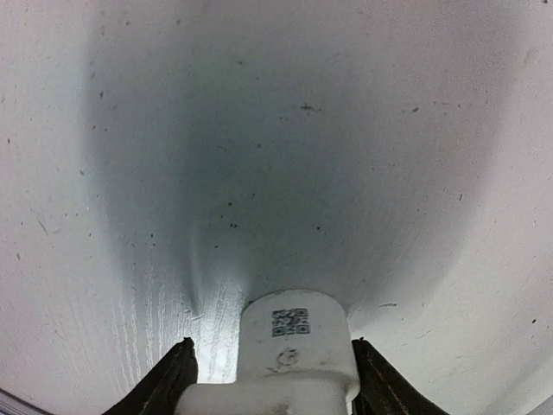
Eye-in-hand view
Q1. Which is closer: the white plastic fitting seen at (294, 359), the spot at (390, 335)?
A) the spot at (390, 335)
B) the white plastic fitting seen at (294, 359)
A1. B

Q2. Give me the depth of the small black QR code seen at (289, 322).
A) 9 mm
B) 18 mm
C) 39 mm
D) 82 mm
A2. D

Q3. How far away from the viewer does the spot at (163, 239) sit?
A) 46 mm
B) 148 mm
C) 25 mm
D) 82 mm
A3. D

